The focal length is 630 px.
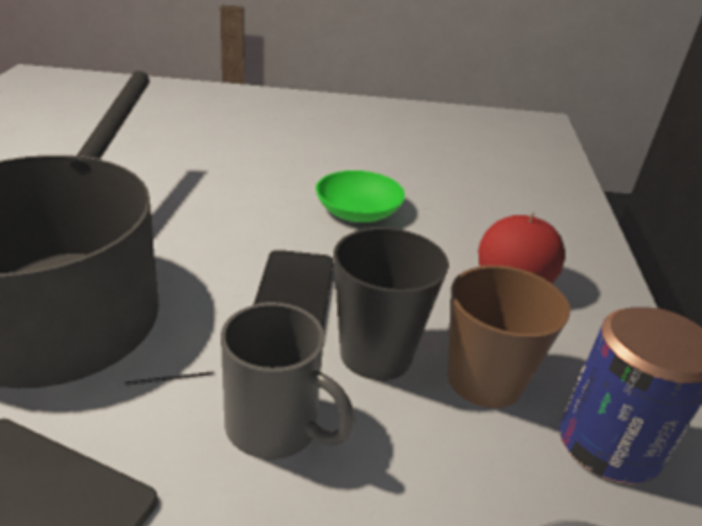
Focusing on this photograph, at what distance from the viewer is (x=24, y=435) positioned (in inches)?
17.25

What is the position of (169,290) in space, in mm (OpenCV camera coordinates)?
(-180, 28, 609)

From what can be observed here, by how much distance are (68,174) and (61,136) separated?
0.338 metres

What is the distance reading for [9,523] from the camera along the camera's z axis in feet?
1.251

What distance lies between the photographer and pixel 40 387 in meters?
0.488

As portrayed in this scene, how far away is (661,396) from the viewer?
1.383ft

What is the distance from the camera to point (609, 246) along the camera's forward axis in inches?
29.57

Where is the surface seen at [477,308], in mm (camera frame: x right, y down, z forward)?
(105, 39, 547)

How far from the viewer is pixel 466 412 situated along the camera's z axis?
51.6 cm

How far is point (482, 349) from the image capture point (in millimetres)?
483

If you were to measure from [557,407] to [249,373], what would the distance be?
0.267 meters

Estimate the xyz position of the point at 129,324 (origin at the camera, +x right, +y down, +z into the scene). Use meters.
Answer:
(-0.187, 0.052, 0.516)

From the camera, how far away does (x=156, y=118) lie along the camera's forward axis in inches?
37.66

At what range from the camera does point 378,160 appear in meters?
0.893

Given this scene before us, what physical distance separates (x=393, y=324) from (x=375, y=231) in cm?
8.9
